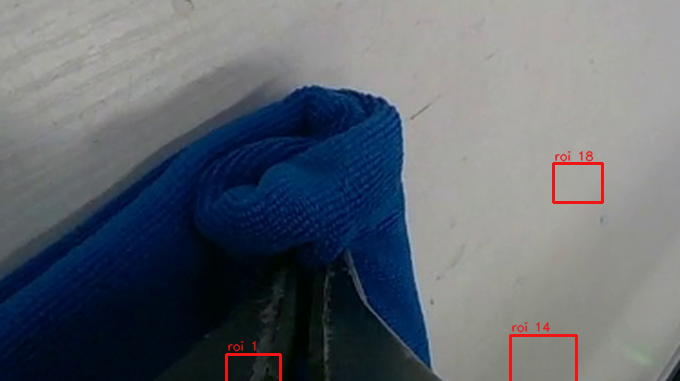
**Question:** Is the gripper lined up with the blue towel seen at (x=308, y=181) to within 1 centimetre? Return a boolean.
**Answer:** false

